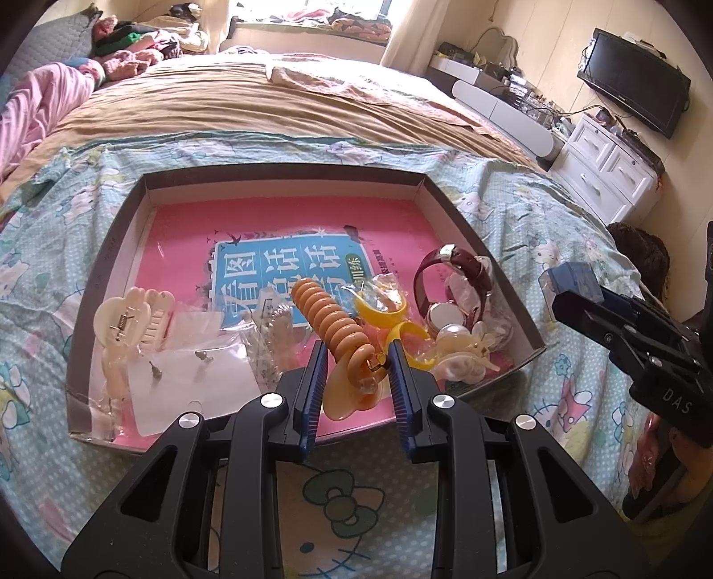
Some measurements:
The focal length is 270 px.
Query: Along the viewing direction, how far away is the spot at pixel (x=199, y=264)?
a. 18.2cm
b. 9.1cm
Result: a
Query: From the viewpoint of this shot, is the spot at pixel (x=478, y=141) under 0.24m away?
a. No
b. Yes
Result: a
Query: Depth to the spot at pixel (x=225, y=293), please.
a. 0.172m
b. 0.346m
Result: a
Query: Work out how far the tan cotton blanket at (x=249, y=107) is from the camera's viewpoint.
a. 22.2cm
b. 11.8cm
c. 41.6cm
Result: c
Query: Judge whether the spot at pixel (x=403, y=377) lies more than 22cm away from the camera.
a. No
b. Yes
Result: a
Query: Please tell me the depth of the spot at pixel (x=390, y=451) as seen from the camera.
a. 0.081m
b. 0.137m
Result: b
